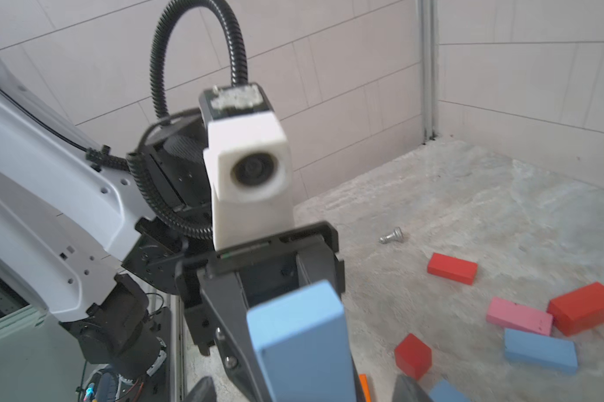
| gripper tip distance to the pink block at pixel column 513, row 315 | 0.36 meters. |
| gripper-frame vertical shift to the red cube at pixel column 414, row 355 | Down: 0.19 meters. |
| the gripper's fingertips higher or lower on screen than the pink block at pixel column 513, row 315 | Lower. |
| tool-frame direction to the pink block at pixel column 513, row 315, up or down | Down. |
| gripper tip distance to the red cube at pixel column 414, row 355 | 0.28 meters. |
